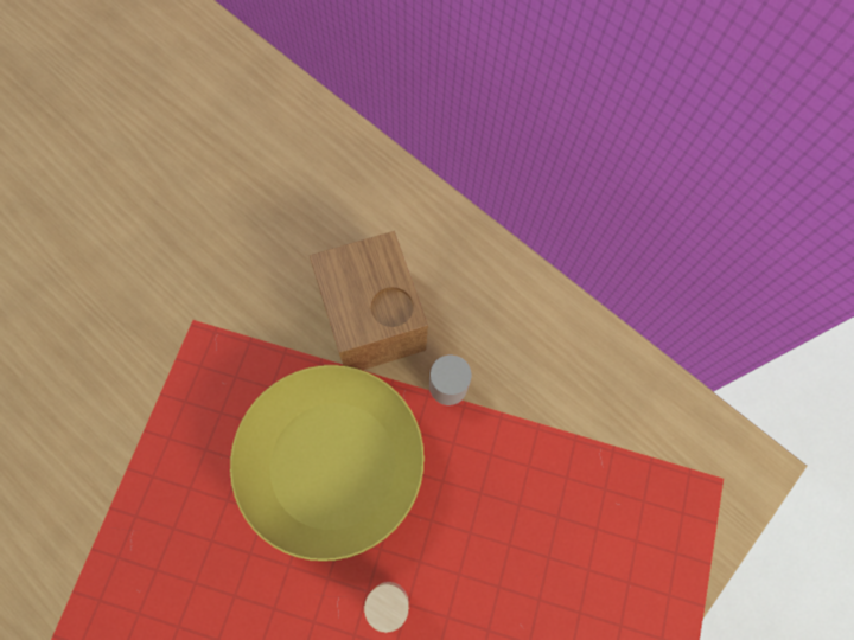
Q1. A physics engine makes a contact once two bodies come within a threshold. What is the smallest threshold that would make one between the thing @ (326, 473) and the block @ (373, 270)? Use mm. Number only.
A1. 4

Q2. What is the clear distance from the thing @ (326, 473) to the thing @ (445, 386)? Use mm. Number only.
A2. 27

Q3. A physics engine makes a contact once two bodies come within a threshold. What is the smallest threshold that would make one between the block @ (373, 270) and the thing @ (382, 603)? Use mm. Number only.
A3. 163

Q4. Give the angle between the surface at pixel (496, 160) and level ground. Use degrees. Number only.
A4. 90

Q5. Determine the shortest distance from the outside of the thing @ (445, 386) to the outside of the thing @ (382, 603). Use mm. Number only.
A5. 141

